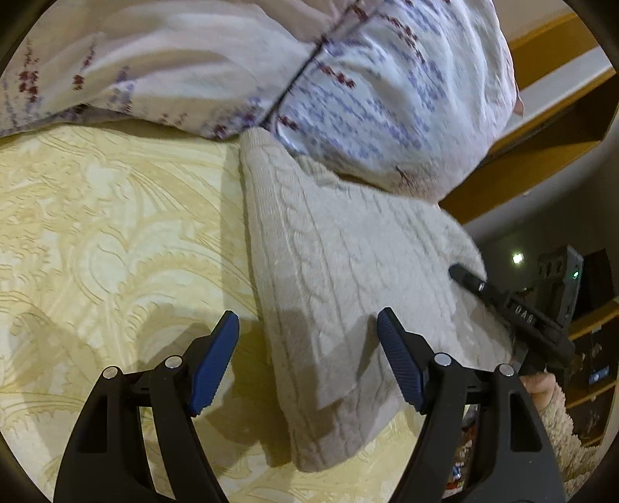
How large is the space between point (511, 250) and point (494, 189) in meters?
2.38

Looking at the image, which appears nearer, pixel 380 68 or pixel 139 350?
pixel 139 350

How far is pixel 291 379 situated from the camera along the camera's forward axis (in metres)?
0.10

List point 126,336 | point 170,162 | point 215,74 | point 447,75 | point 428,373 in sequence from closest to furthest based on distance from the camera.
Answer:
point 428,373 → point 126,336 → point 215,74 → point 170,162 → point 447,75

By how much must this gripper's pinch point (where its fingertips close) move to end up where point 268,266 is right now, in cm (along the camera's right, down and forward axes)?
(-2.2, -2.6, 0.1)

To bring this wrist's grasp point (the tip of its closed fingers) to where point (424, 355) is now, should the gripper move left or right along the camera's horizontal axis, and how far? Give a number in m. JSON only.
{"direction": "right", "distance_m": 0.044}

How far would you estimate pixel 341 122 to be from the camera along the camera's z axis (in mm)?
198

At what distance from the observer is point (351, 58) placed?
15.8 cm

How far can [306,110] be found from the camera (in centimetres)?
19.2

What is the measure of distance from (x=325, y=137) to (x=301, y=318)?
16.9 centimetres

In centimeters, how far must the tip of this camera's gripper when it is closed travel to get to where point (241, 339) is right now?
4.7

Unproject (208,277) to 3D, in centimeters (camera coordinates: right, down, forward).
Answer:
(-6.3, 1.6, 14.0)

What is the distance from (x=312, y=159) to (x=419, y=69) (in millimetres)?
151

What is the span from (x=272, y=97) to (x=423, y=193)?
277 millimetres

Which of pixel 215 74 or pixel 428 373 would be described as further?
pixel 215 74

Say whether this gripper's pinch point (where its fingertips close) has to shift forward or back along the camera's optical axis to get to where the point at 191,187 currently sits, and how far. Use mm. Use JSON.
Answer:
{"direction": "forward", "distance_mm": 23}

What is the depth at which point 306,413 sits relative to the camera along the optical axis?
0.10 meters

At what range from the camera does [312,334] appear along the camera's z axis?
113 mm

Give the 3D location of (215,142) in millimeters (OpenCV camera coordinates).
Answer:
(-82, -96, 185)

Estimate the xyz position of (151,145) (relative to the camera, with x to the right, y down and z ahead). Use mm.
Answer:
(-120, -80, 139)

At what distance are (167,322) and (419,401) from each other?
12.7 cm

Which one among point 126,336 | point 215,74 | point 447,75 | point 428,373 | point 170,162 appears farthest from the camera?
point 447,75

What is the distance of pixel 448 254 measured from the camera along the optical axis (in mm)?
216

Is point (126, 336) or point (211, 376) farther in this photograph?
point (126, 336)

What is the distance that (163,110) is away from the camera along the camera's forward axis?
13.0 cm

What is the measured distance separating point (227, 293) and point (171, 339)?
47 millimetres

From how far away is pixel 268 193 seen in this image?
15.2 cm
